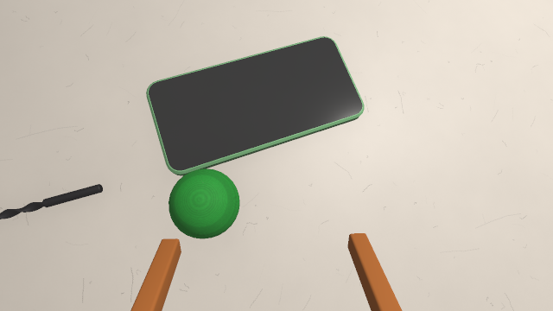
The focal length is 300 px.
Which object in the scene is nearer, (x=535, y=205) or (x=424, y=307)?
(x=424, y=307)

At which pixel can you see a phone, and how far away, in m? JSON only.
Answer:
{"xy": [251, 104], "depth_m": 0.204}

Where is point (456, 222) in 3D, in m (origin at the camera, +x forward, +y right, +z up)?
(0.204, 0.123, -0.046)

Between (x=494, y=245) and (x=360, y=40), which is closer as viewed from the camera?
(x=494, y=245)

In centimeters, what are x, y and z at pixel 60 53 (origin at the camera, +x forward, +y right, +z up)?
(20.9, -15.1, 7.1)

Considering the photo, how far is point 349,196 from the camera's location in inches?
7.95

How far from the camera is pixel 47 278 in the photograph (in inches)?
6.83

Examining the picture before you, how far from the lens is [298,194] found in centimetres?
19.9

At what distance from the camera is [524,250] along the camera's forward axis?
20.3 cm

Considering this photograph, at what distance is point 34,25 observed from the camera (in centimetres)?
21.3

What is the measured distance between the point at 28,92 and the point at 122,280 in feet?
0.458

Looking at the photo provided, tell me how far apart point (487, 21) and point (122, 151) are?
304 millimetres

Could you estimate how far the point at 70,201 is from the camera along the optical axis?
0.185 m

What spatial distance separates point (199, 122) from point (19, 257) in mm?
130

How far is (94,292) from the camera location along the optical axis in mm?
174

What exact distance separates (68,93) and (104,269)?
0.390ft

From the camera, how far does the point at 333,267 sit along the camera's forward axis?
0.189 m

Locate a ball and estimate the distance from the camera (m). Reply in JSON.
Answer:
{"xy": [204, 203], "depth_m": 0.154}
